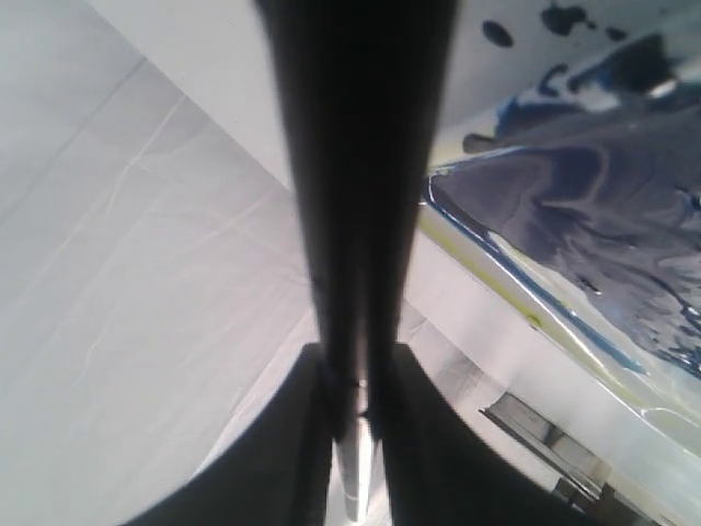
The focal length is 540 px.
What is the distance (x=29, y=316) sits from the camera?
51.9cm

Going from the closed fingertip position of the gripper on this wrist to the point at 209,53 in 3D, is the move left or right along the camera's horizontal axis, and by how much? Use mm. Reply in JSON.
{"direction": "left", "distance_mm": 72}

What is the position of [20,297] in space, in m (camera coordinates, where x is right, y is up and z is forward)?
(-0.307, -0.055, 0.508)

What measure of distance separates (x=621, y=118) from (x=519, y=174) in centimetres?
5.2

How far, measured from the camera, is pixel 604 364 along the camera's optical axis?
0.230 metres

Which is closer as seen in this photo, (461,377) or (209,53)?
(209,53)

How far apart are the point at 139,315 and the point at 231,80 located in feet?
1.246

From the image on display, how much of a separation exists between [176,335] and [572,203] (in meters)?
0.581

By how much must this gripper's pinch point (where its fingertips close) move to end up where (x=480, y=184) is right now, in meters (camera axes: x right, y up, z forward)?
(0.037, 0.048, 0.038)

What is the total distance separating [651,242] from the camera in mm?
116

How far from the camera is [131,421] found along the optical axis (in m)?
0.637

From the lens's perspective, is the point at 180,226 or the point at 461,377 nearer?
the point at 180,226

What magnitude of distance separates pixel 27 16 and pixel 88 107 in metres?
0.083

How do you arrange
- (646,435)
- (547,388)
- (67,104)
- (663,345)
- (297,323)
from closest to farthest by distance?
(663,345)
(646,435)
(67,104)
(547,388)
(297,323)

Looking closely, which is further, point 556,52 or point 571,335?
point 571,335

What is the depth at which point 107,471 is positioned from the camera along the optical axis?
64.2cm

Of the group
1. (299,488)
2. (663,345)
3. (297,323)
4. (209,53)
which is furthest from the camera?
(297,323)

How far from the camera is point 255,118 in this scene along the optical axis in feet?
1.124

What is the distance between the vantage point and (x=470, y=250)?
215mm

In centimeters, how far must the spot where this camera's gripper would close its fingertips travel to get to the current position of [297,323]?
64.2

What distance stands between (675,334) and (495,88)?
3.65 inches

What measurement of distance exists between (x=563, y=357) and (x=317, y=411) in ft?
0.927

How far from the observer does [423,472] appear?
0.070 metres

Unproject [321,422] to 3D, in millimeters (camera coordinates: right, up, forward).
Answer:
(-5, -31, 92)

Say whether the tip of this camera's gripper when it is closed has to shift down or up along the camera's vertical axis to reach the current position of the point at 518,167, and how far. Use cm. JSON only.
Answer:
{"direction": "up", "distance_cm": 4.9}

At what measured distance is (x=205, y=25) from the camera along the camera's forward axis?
23.6 centimetres

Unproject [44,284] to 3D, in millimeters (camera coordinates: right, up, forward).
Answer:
(-290, -44, 517)
